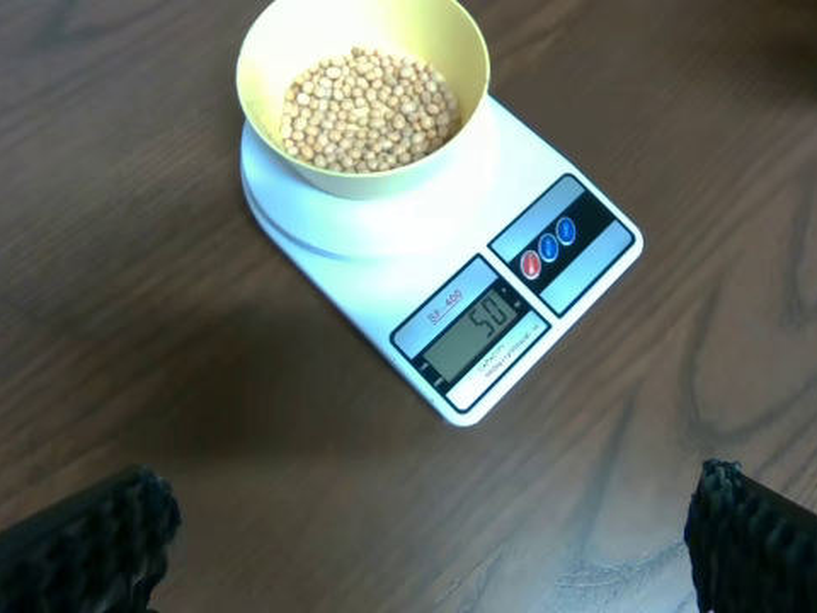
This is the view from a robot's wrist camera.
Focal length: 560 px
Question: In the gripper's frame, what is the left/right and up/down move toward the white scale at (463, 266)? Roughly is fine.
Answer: Right: 15 millimeters, down: 37 millimeters.

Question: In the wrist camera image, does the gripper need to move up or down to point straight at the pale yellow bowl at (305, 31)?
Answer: Up.

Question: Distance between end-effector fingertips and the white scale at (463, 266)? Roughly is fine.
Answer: 205 millimeters.

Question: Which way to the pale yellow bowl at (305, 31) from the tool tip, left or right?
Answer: Left.

